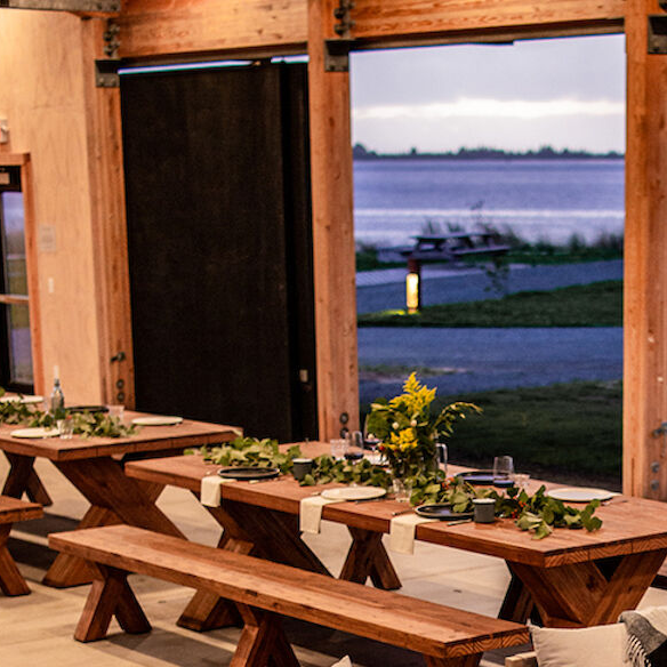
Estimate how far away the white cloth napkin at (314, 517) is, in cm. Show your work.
Edges: (316, 495), (316, 534)
True span ≈ 15.7 cm
Span in the image = 534 - 495 = 39 px
Focal length ≈ 1580 px
Depth = focal length * true span / span in the image = 1580 * 15.7 / 39 = 636.1 cm
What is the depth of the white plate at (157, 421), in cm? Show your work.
Edges: (132, 420), (183, 420)
True span ≈ 28.3 cm
Span in the image = 183 - 132 = 51 px
Depth = focal length * true span / span in the image = 1580 * 28.3 / 51 = 876.7 cm
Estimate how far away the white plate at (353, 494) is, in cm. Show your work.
Edges: (321, 493), (386, 493)
True span ≈ 27.0 cm
Span in the image = 386 - 321 = 65 px
Depth = focal length * true span / span in the image = 1580 * 27.0 / 65 = 656.3 cm
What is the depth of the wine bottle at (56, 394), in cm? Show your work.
Edges: (56, 368), (56, 420)
True span ≈ 28.8 cm
Span in the image = 420 - 368 = 52 px
Depth = focal length * true span / span in the image = 1580 * 28.8 / 52 = 875.1 cm
